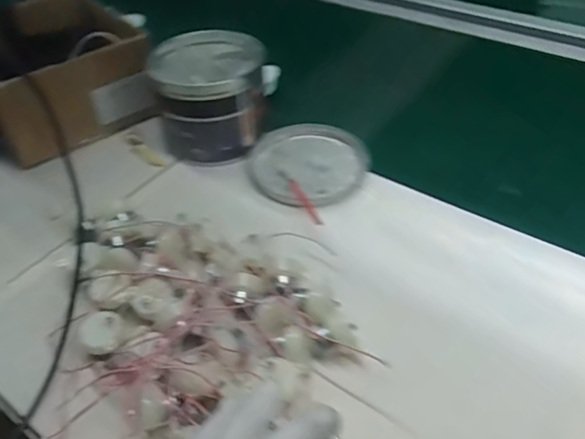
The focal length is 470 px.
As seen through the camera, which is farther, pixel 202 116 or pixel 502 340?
pixel 202 116

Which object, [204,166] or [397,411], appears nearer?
[397,411]

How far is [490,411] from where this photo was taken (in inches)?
13.58

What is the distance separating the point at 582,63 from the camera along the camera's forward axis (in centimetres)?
76.2

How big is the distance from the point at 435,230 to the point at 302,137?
19.6cm

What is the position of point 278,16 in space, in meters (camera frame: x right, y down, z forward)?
(-0.022, -0.303, 0.707)

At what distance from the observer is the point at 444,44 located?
28.59 inches

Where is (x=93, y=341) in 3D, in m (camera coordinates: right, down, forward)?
(-0.151, 0.092, 0.356)

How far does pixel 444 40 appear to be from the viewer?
2.377 ft

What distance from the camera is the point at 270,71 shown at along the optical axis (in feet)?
1.94

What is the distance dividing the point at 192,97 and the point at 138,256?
172 millimetres

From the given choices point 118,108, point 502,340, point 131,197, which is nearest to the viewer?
point 502,340

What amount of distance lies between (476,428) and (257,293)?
0.19m

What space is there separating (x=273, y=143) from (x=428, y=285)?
9.63 inches

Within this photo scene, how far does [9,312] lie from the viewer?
1.367 ft

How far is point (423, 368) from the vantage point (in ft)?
1.20

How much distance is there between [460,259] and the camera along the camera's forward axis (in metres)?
0.43

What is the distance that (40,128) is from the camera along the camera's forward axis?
565 mm

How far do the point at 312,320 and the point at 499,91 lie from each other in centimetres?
58.0

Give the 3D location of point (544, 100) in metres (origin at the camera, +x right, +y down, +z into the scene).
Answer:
(0.404, -0.191, 0.774)

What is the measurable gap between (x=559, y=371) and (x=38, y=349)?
0.46 m

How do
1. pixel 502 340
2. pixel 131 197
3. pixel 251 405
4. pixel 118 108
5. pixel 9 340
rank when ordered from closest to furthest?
pixel 251 405 < pixel 502 340 < pixel 9 340 < pixel 131 197 < pixel 118 108

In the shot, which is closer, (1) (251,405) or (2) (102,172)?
(1) (251,405)
